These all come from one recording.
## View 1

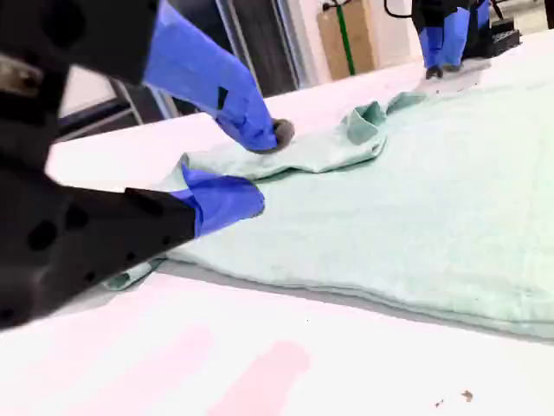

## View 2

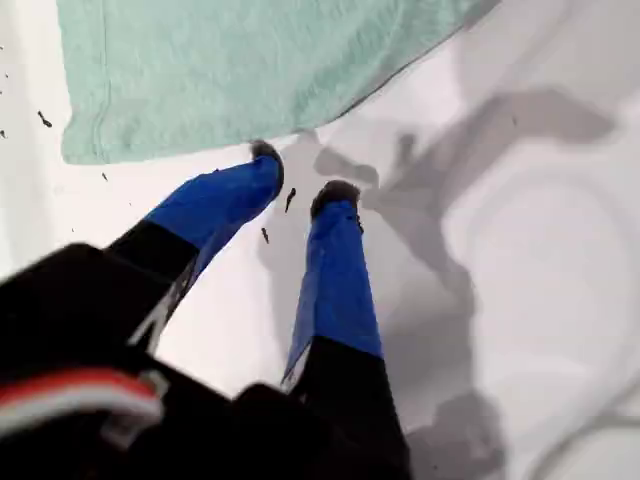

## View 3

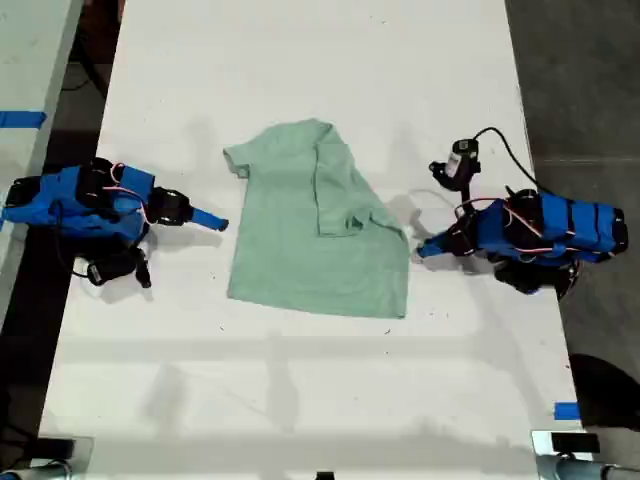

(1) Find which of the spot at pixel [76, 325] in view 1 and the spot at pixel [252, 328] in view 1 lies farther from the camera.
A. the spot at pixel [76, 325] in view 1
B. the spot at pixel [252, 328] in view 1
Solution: A. the spot at pixel [76, 325] in view 1
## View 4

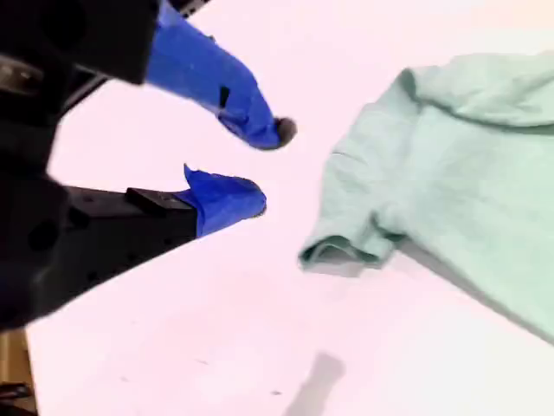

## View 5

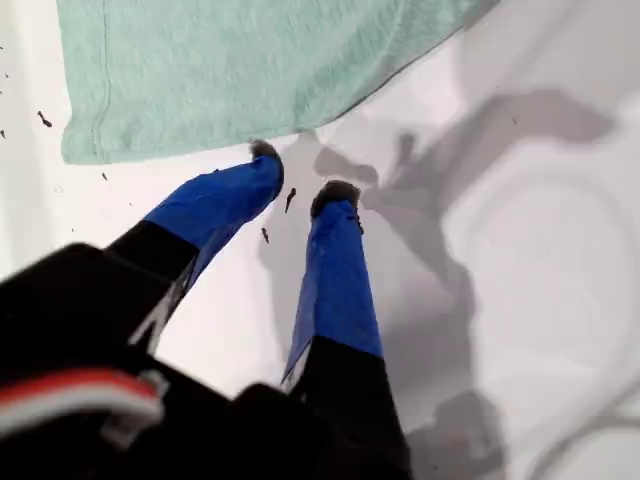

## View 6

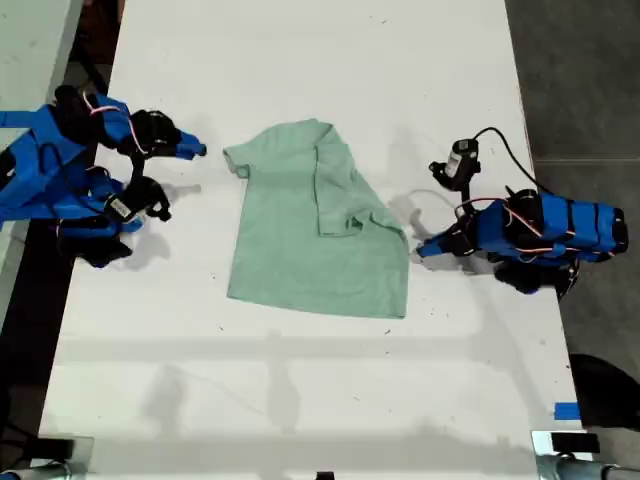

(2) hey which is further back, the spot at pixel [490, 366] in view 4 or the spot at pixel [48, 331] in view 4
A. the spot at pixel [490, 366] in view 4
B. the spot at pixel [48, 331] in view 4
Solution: B. the spot at pixel [48, 331] in view 4
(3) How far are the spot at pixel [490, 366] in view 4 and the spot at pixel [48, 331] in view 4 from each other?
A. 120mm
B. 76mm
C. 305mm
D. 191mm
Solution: C. 305mm
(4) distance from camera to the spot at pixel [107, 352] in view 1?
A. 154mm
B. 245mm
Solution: A. 154mm
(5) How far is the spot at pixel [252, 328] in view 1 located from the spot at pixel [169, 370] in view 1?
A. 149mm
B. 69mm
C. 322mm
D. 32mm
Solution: D. 32mm
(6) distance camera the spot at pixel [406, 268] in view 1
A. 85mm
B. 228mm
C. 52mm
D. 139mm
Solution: D. 139mm
